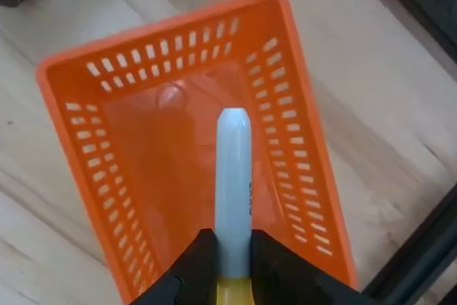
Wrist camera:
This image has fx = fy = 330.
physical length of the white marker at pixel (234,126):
2.0in
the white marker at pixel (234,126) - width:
0.4in
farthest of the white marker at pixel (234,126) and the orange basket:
The orange basket
